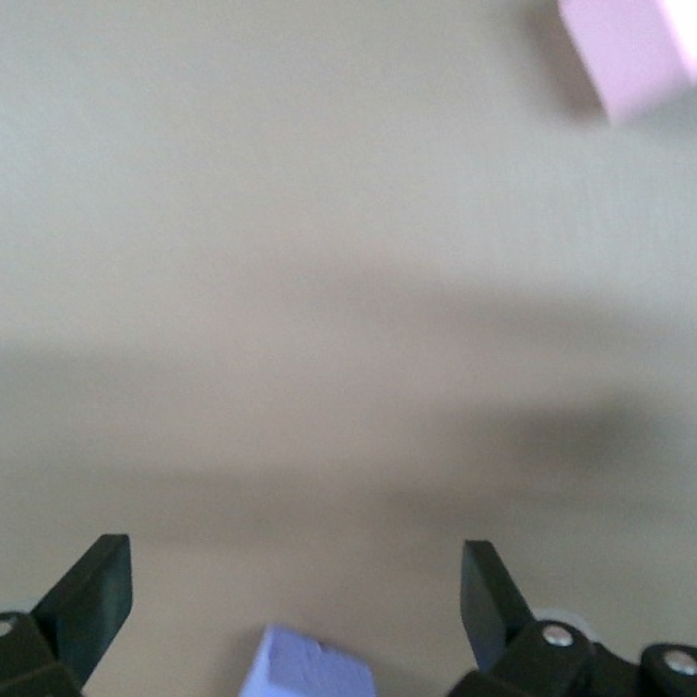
L/R of the pink block at pixel [645, 50] w.r.t. gripper: right
lateral correction for the purple block at pixel [294, 667]: left: 1.0 cm
the pink block at pixel [645, 50] forward offset from fingertips along the approach axis: 8.3 cm
